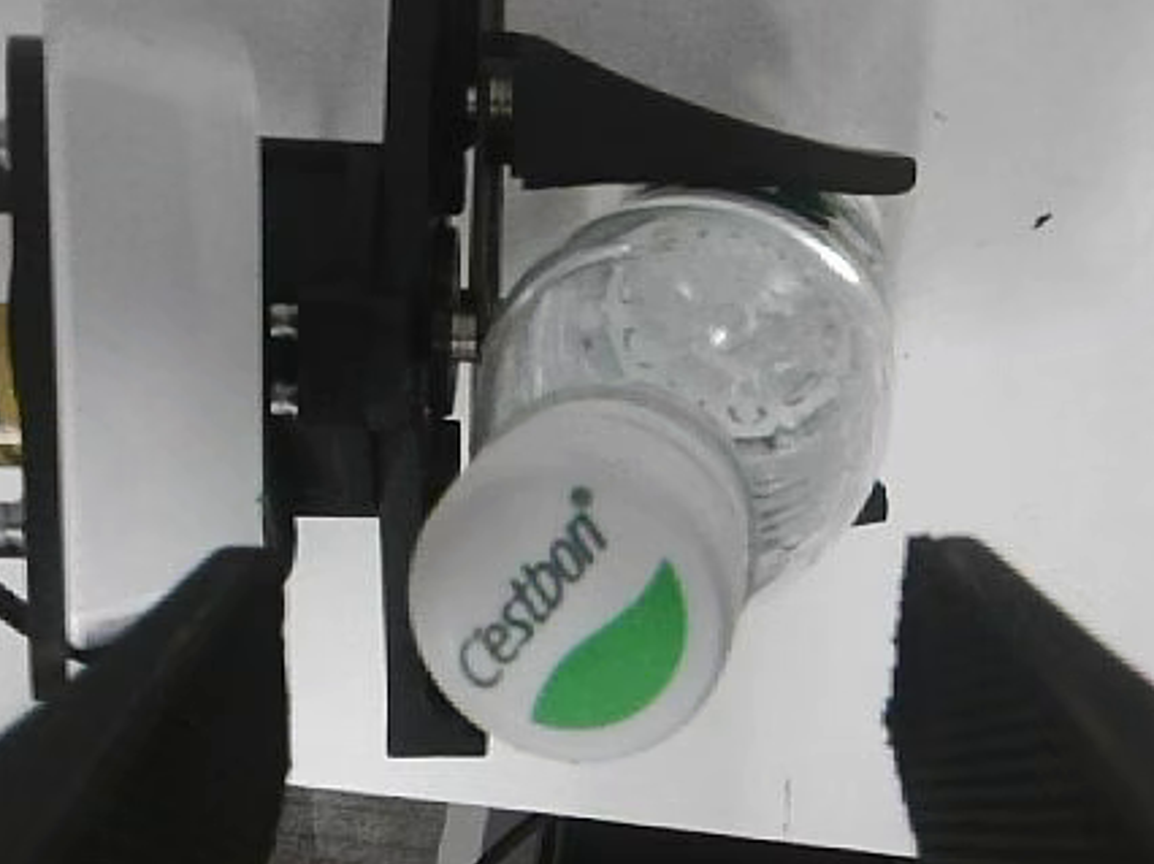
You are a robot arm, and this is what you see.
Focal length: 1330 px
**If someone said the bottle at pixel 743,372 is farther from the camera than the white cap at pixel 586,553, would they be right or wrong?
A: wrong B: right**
B: right

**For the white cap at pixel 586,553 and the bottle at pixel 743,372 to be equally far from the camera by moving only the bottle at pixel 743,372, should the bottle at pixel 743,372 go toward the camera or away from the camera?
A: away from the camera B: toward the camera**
B: toward the camera

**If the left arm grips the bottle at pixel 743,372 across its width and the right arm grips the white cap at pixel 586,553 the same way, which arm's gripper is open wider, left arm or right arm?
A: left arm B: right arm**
A: left arm

